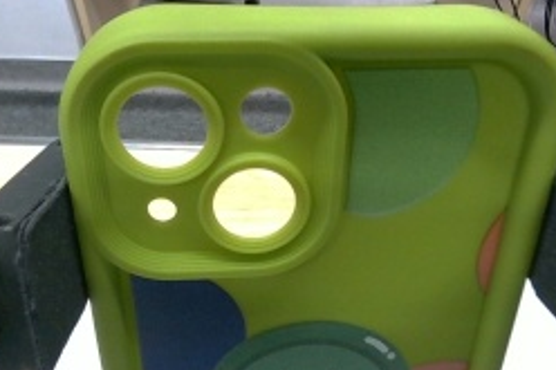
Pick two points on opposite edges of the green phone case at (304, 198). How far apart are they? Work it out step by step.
True size ≈ 7.3 cm
Endpoints: (72, 198), (548, 198)
Apparent size = 548 - 72 = 476 px
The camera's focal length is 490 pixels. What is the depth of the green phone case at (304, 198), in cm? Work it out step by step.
Depth = focal length · true size / apparent size = 490 · 7.3 / 476 = 7.5 cm
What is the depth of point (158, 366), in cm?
8.7
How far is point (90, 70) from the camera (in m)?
0.065
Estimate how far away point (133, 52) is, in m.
0.065
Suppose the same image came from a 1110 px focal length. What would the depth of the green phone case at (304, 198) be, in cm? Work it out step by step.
Depth = focal length · true size / apparent size = 1110 · 7.3 / 476 = 17.0 cm
